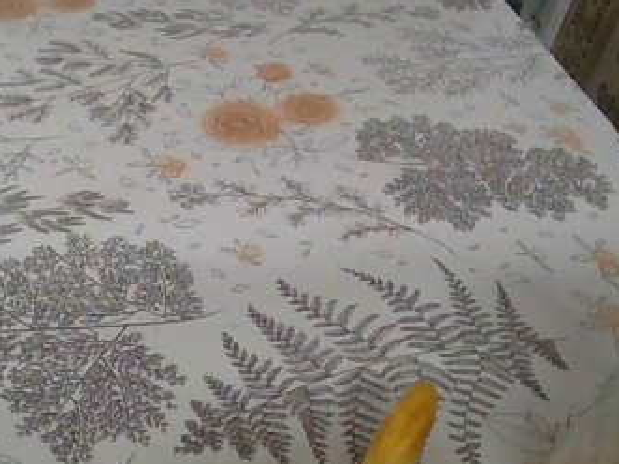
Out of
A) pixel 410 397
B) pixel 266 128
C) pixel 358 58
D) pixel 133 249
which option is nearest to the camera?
pixel 410 397

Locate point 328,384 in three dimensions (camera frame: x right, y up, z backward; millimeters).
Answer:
(7, -57, -273)

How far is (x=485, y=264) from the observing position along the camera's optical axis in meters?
0.334

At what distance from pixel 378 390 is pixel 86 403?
4.21 inches

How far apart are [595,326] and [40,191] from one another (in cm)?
24.9

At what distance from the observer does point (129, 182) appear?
0.337 m

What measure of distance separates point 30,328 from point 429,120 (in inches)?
9.56

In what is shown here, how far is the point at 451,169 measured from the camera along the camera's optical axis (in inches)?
14.99

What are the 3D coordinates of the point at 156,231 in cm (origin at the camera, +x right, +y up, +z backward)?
(-6.8, 0.0, -31.7)

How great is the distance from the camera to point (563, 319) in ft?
1.039

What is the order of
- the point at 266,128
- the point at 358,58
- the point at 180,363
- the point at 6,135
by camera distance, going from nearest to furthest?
the point at 180,363 → the point at 6,135 → the point at 266,128 → the point at 358,58

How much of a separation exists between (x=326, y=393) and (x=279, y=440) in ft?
0.090

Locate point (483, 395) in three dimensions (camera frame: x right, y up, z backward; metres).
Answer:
(0.065, -0.062, -0.280)

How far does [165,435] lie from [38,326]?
0.223 feet

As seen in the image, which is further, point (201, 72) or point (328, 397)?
point (201, 72)

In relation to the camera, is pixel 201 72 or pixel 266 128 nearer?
pixel 266 128

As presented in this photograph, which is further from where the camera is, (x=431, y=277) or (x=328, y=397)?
(x=431, y=277)

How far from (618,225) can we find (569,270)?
48 millimetres

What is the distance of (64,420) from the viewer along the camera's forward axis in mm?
244

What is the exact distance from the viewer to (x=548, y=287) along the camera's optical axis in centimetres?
32.9

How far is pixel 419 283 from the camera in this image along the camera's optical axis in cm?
31.8

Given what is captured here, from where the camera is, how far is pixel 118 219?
12.54 inches

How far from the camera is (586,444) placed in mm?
217
